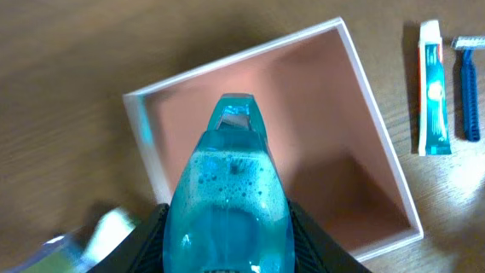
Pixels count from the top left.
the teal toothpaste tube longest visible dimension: 15.4 cm.
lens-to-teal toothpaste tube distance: 30.6 cm.
